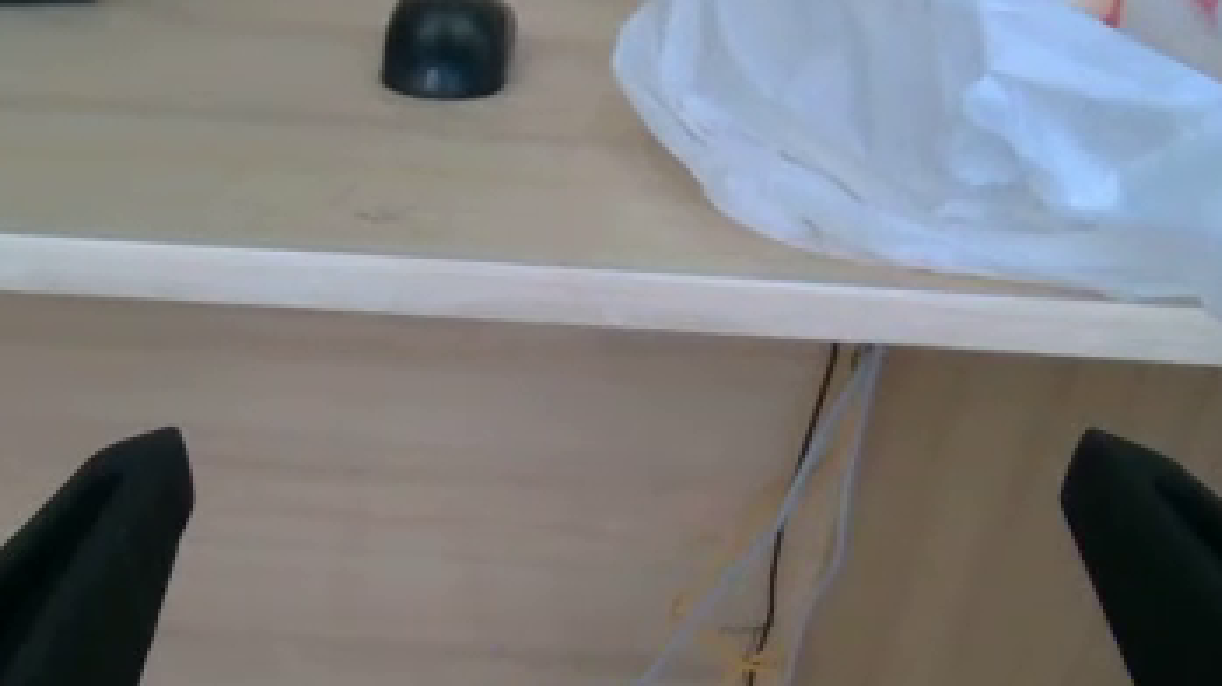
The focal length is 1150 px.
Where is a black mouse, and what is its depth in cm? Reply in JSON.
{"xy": [449, 47], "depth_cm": 44.1}
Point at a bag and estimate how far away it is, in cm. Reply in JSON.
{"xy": [1195, 155], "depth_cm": 26.1}
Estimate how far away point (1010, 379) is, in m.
0.625
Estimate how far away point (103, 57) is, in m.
0.471
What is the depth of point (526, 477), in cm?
91.9
